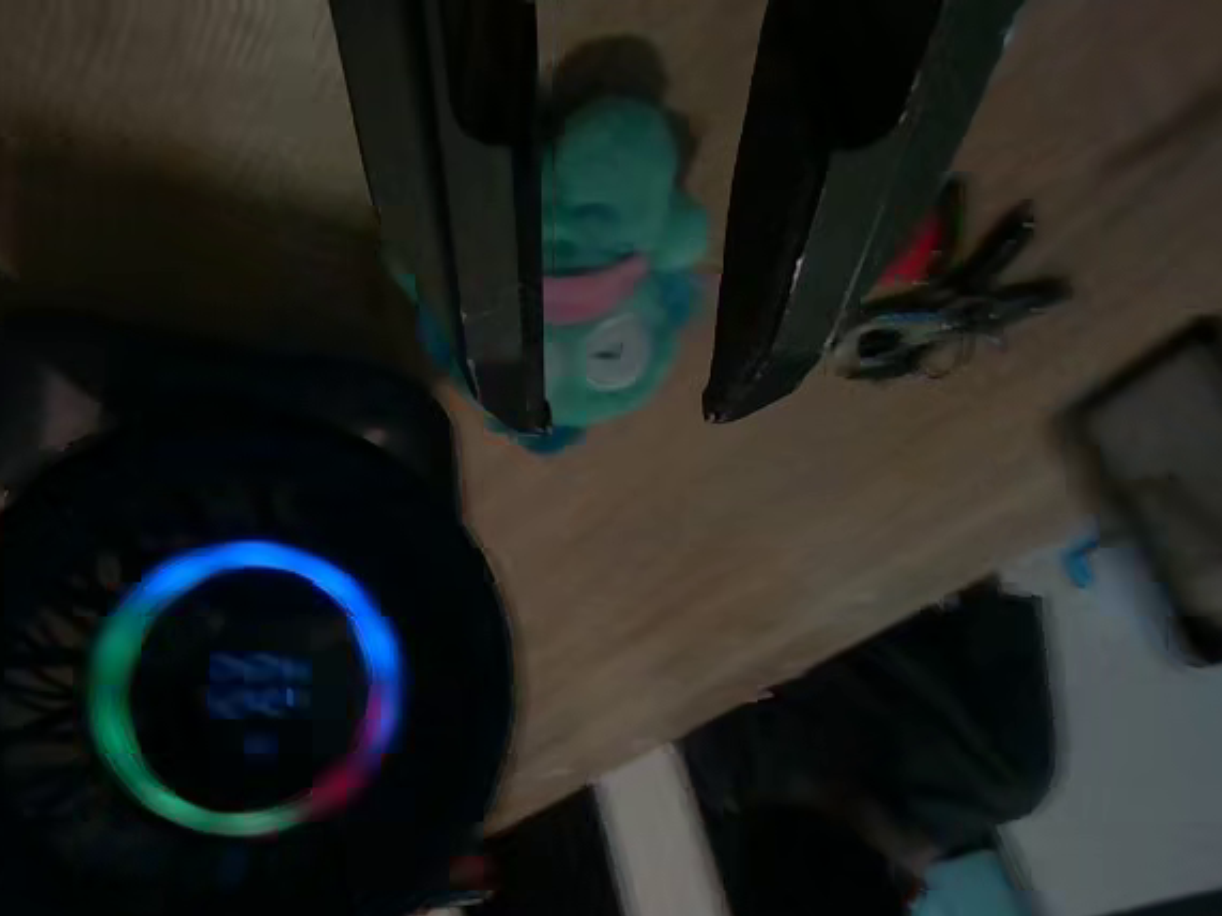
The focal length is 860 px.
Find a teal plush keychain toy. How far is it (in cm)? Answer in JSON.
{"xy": [625, 236], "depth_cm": 21.7}
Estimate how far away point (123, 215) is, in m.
0.209
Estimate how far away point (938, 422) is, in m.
0.411
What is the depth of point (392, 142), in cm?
6.7
